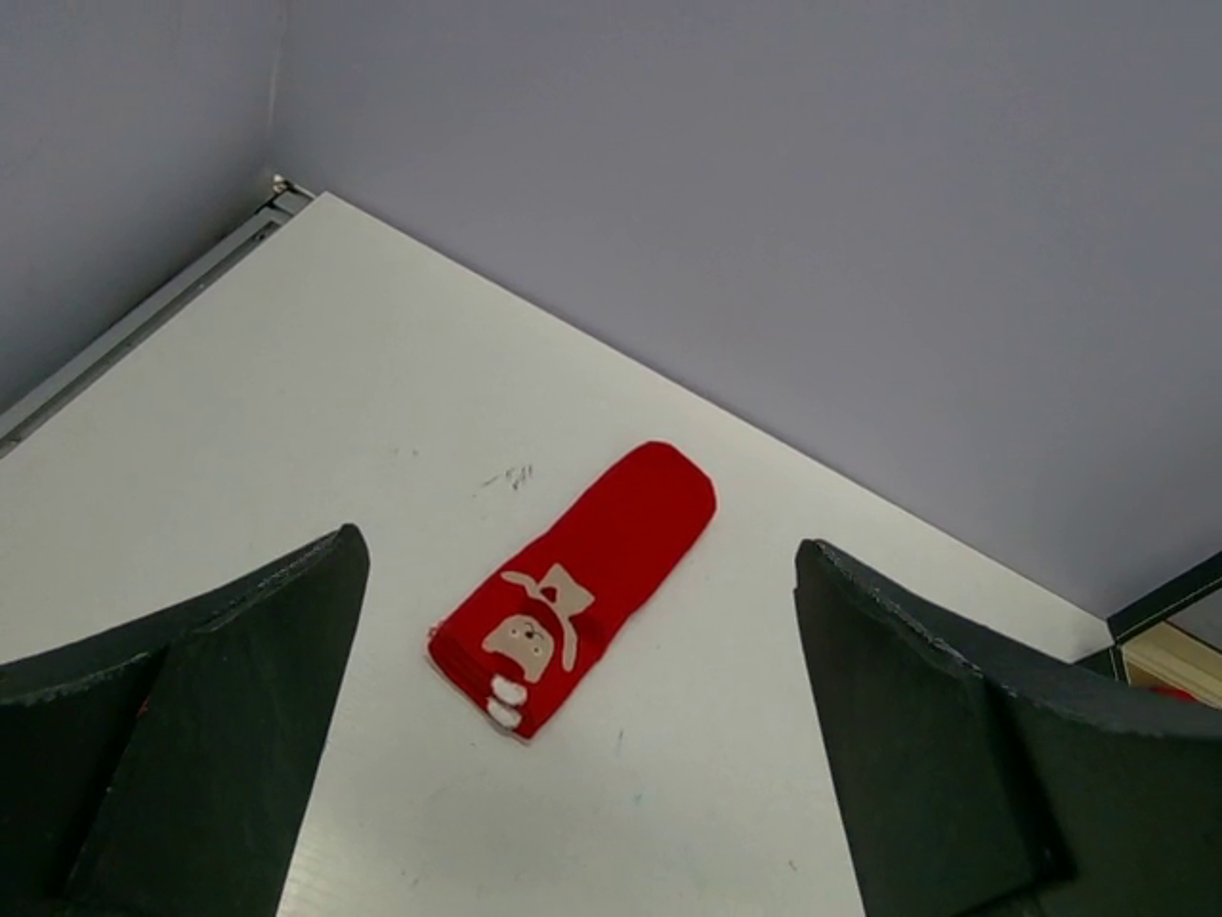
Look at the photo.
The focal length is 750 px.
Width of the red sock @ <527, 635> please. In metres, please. around 0.077 m
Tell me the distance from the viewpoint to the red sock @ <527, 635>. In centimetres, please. around 44.6 cm
